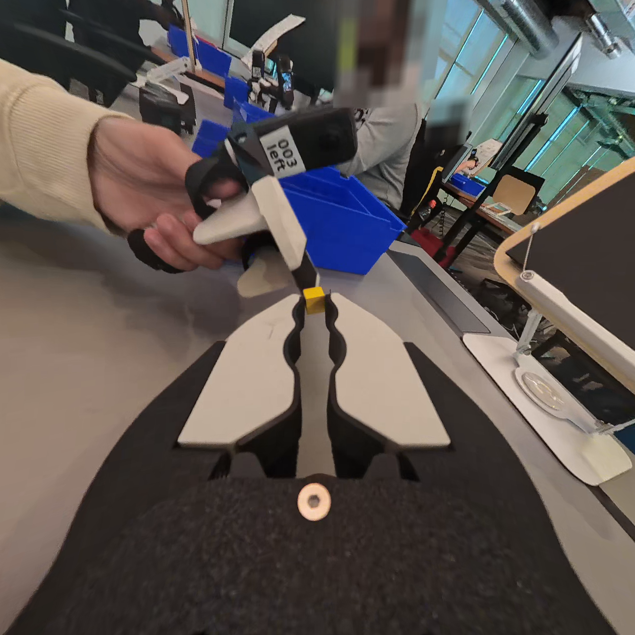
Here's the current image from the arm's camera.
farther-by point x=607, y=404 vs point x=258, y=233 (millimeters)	1313
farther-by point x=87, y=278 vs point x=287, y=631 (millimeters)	204
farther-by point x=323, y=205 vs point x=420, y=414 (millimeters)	264
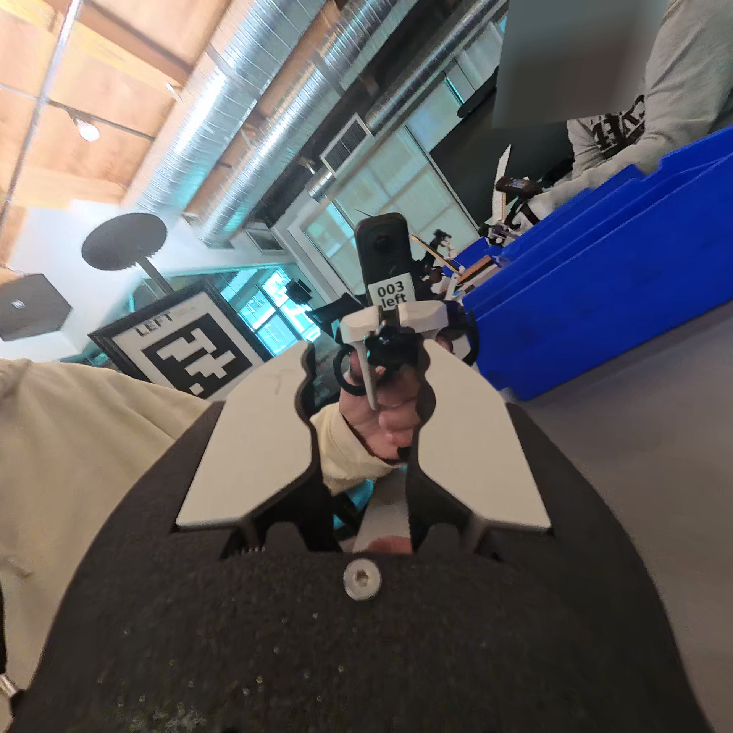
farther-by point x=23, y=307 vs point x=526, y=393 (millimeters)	2523
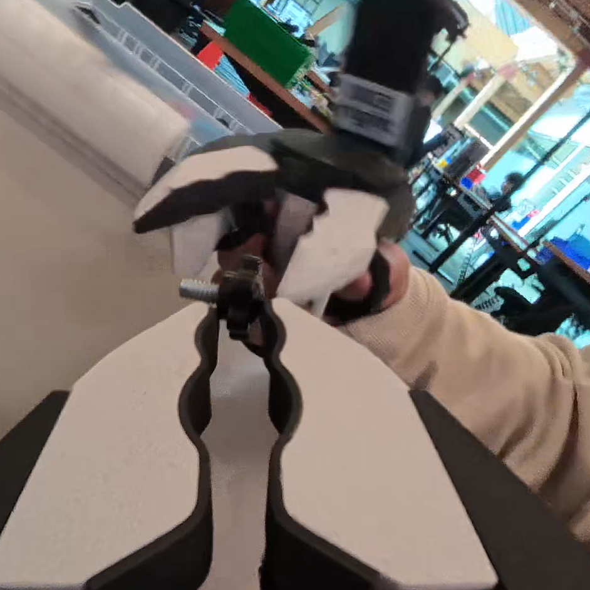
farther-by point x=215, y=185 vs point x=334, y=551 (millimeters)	153
